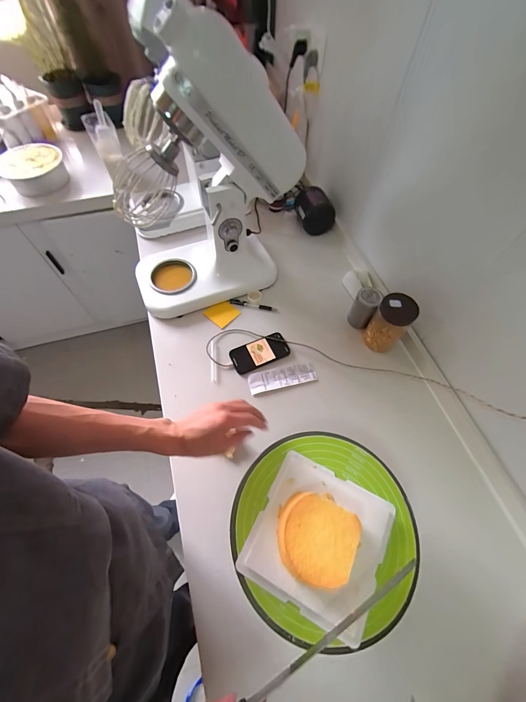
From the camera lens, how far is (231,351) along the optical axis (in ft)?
2.47

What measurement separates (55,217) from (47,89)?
536 mm

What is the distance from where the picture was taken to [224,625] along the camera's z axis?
51.1 centimetres

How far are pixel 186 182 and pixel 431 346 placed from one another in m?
0.98

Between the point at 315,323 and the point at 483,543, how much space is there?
0.60 metres

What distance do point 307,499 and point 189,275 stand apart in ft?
2.13

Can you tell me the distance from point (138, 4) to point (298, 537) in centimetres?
126.2

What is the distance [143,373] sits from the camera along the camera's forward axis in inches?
64.56

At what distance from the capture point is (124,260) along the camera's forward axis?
1286mm

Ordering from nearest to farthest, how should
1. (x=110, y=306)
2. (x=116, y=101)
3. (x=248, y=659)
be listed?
(x=248, y=659)
(x=116, y=101)
(x=110, y=306)

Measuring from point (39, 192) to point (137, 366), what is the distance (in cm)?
89.2

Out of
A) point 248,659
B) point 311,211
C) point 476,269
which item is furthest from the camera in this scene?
point 311,211

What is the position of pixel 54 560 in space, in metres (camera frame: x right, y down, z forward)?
(-0.164, 0.165, 0.230)

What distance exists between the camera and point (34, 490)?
0.774 feet

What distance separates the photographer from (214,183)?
0.67 m

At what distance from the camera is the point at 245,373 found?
726 mm

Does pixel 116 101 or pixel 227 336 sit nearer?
pixel 227 336

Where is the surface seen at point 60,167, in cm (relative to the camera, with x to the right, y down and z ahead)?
(-72.6, -65.5, 104.6)

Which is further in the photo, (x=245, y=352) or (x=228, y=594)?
(x=245, y=352)

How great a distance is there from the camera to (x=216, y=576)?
0.56 m

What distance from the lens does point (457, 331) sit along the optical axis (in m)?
0.67

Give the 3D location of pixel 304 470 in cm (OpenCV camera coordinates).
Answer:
(6.9, 20.1, 49.2)

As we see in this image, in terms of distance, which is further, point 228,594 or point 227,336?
point 227,336
